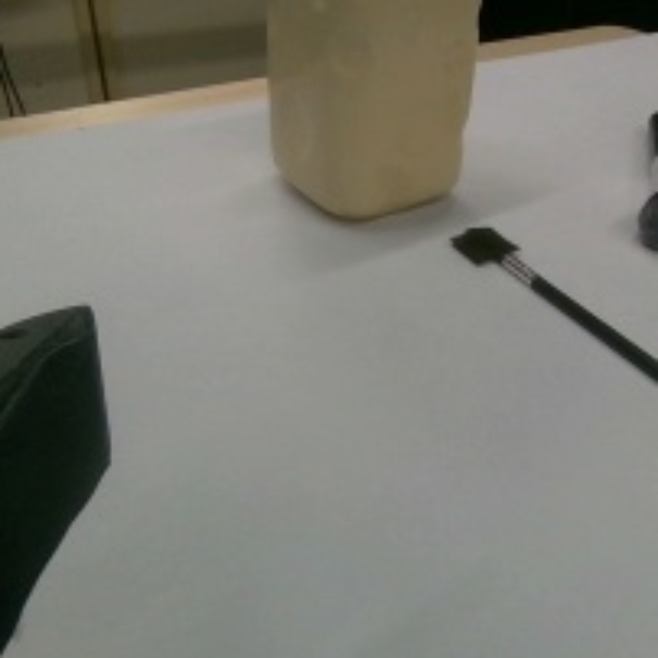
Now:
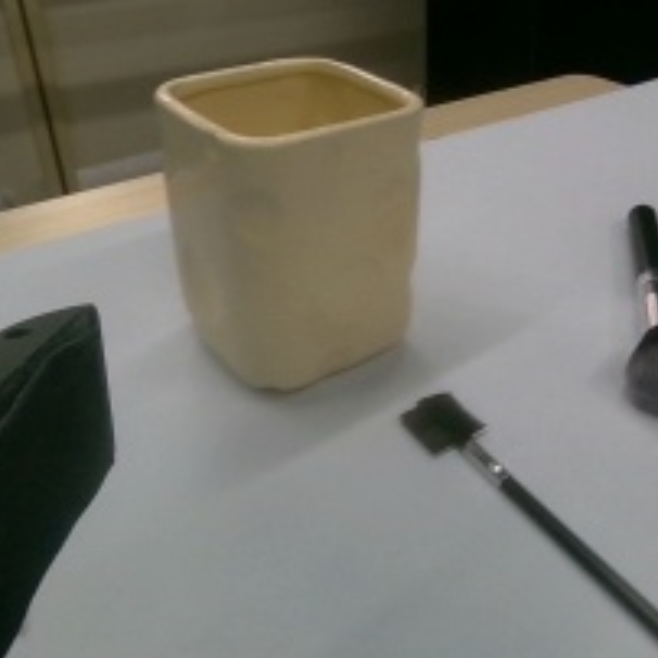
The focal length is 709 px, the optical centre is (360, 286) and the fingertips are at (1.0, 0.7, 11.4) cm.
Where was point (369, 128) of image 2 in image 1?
out of view
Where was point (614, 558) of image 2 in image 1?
[622, 333]
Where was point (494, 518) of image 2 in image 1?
[526, 304]
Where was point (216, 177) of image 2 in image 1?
[318, 25]
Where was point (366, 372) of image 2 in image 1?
[422, 213]
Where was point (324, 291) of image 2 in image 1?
[396, 129]
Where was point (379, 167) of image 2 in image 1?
[449, 29]
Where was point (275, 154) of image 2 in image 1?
[373, 2]
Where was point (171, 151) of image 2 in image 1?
[277, 9]
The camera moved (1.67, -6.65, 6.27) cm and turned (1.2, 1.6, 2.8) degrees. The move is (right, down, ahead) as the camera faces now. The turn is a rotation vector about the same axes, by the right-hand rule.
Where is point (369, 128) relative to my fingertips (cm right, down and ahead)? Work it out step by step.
In image 1: out of view, so can't triangulate
Depth ≈ 23.7 cm
Right of the camera = (x − centre x) × depth ÷ focal length = (369 − 360) × 23.7 ÷ 709 = 0.3 cm
Down from the camera = (y − centre y) × depth ÷ focal length = (128 − 286) × 23.7 ÷ 709 = -5.3 cm
Offset = (right, down, depth) − fingertips = (0.3, -5.3, 23.7) − (1.0, 0.7, 11.4) = (-0.7, -6.0, 12.3) cm
Between the fingers? no
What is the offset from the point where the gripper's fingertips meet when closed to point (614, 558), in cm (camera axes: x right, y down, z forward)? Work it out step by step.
In image 1: (622, 333)
Lens distortion: small
Corrected for the turn = (622, 333) rotated by (-1.2, -1.6, -2.8) degrees = (602, 335)
Disparity in y = 335 − 558 = -223 px
Pixels from centre = 335 − 286 = 49 px
Depth = (focal length × move down − pixels from centre × move ahead) ÷ disparity = (709 × (-6.65) − 49 × 6.27) ÷ (-223) = (-4714.85 − 307.23) ÷ (-223) = -5022.08 ÷ (-223) = 22.5 cm
Right of the camera = (x − centre x) × depth ÷ focal length = (614 − 360) × 22.5 ÷ 709 = 8.1 cm
Down from the camera = (y − centre y) × depth ÷ focal length = (558 − 286) × 22.5 ÷ 709 = 8.6 cm
Offset = (right, down, depth) − fingertips = (8.1, 8.6, 22.5) − (1.0, 0.7, 11.4) = (7.1, 7.9, 11.1) cm
Between the fingers? no
